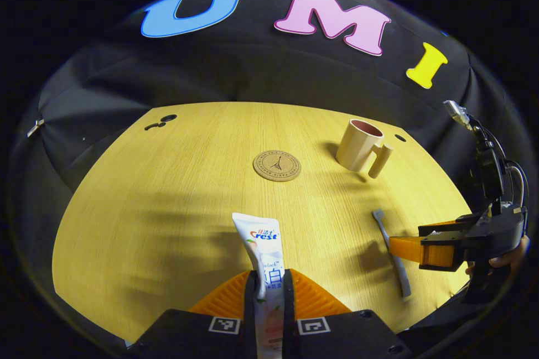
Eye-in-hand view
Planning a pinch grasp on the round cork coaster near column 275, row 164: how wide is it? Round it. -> Around 3 in across.
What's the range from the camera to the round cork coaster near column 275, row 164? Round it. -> Estimated at 13 in.
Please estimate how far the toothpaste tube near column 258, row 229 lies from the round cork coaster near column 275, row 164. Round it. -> I get 8 in.
